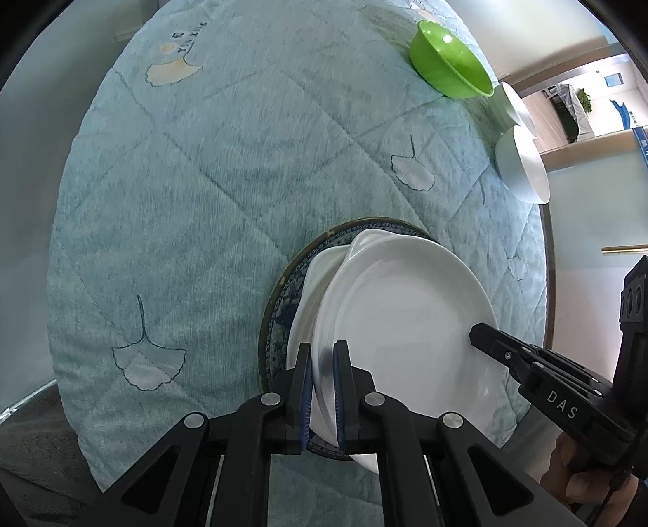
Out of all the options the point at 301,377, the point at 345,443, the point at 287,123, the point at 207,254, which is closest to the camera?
the point at 345,443

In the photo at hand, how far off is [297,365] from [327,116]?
0.171 metres

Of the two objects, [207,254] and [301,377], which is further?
[207,254]

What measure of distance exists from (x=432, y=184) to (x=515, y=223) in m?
0.161

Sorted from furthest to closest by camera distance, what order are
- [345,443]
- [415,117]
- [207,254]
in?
[415,117] → [207,254] → [345,443]

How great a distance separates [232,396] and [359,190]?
6.37 inches

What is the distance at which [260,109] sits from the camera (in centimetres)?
15.3

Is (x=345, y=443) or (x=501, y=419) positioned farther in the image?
(x=501, y=419)

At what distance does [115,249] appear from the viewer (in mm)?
115

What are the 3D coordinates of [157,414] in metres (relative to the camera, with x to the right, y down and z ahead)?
(-0.105, 0.092, 0.113)

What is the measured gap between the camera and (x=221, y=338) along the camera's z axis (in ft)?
0.443

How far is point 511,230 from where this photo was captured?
253 mm

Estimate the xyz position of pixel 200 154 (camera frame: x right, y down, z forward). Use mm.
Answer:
(-78, -71, 137)

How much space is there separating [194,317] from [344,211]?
0.116 meters

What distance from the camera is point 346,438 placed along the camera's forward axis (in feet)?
0.196

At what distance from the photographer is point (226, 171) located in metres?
0.143

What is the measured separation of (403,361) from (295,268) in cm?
9.4

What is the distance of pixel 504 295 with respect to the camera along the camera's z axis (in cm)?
23.9

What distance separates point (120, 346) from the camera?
0.362 ft

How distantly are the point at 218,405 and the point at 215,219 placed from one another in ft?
0.371

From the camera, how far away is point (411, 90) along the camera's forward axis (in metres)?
0.207

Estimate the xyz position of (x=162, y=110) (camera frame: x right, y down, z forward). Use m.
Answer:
(-0.112, -0.110, 0.127)

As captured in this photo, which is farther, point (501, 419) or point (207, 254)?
point (501, 419)
